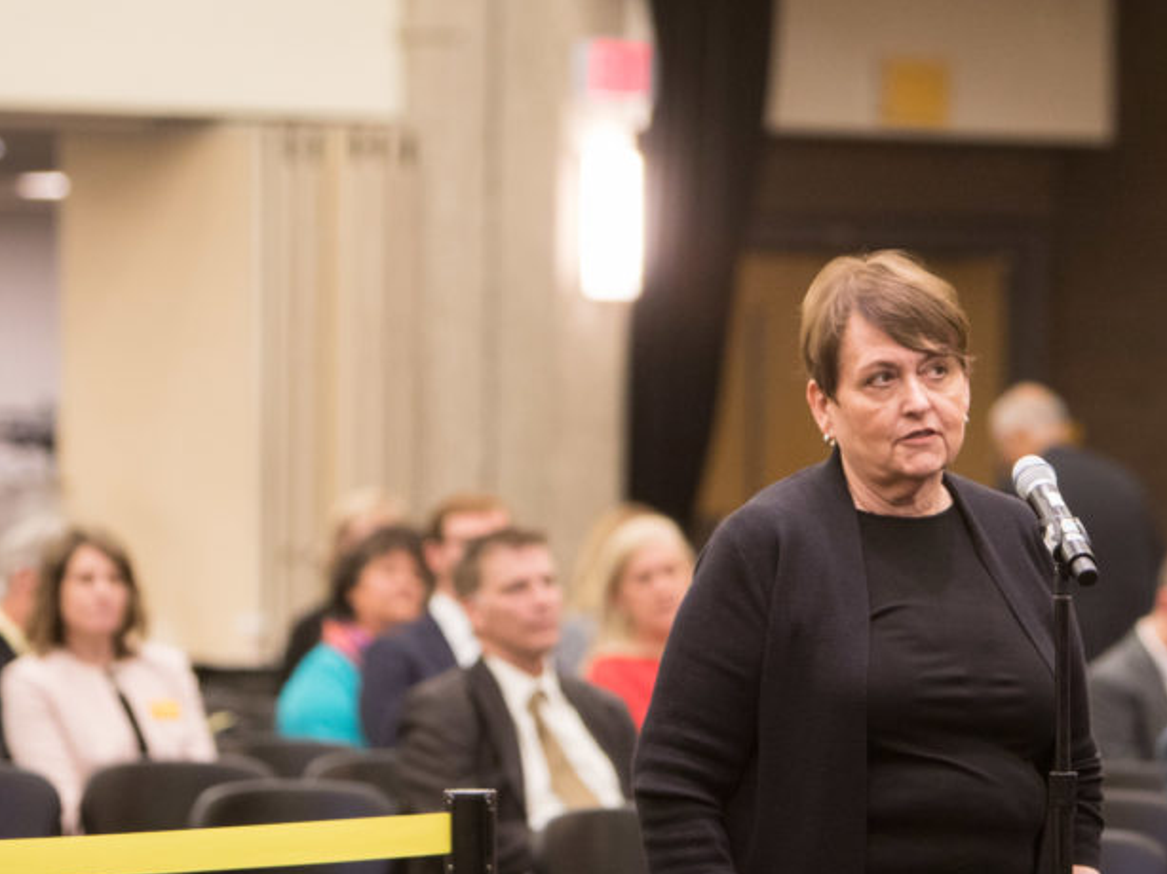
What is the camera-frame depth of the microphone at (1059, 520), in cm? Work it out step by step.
Edges: (1021, 456), (1090, 585)
Real span across the line of sight ≈ 17.0 cm
Apparent span = √((1090 - 1021)² + (585 - 456)²) = 146 px
Focal length ≈ 5150 px
Distance from the camera = focal length · real span / apparent span = 5150 · 17.0 / 146 = 599.7 cm
